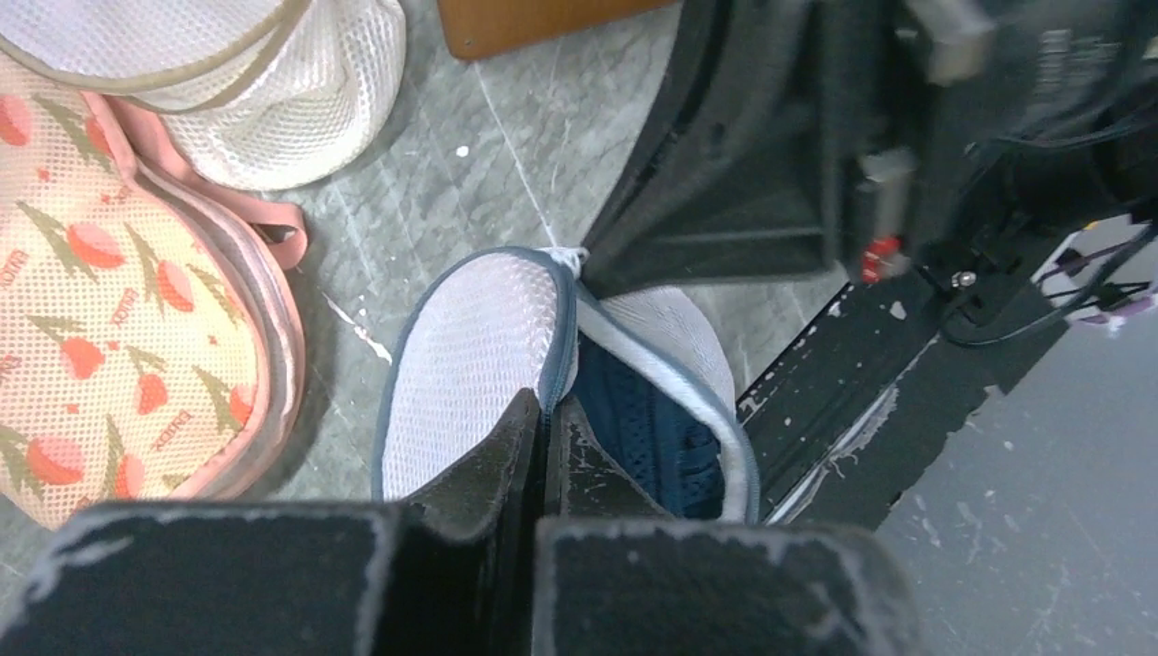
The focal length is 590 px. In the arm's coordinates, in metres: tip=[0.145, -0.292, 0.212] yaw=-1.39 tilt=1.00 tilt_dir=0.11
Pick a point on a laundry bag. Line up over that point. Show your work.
Laundry bag: at (508, 331)
Spot straight below the gripper: (528, 398)
Gap right in the image ≈ -0.012 m
Gap up in the image ≈ 0.020 m
Image right, in the arm's axes = (cos(yaw), sin(yaw)) = (cos(-1.39), sin(-1.39)) = (0.180, -0.984)
Image up, in the arm's axes = (-sin(yaw), cos(yaw)) = (0.984, 0.180)
Move = gap right · image right + gap up · image up = -0.012 · (0.180, -0.984) + 0.020 · (0.984, 0.180) = (0.018, 0.015) m
Goal = tip + move = (0.145, -0.292) + (0.018, 0.015) = (0.163, -0.277) m
Distance to move = √(0.018² + 0.015²) = 0.023 m
Lined up to begin with (within 0.02 m)? 0.023 ≥ 0.02, so no
